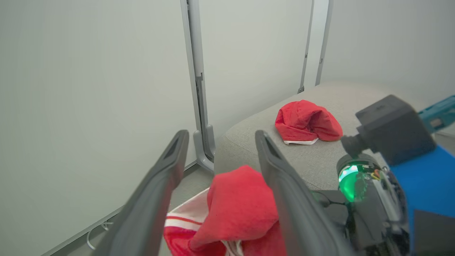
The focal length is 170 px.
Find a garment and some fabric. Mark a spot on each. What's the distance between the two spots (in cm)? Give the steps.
Garment: pixel (307, 123), depth ≈ 45.1 cm
Fabric: pixel (313, 159), depth ≈ 41.8 cm
Offset across the image ≈ 8.6 cm
Depth offset = 45.1 − 41.8 = 3.3 cm
Distance = √(offset across the image² + depth offset²) = √(8.6² + 3.3²) = 9.2 cm
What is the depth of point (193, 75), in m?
0.722
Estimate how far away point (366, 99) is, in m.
0.711
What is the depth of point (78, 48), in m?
0.437
